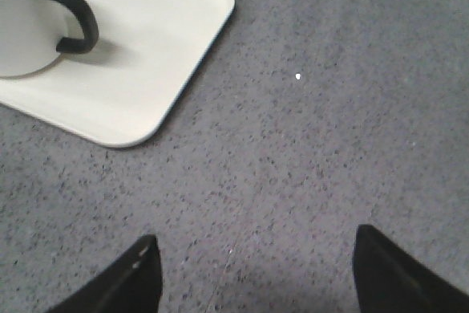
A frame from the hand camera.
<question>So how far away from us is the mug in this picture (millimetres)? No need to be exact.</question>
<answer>298</answer>
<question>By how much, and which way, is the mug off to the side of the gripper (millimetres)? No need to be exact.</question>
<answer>left 170</answer>
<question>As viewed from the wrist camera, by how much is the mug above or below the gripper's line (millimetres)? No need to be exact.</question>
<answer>up 56</answer>
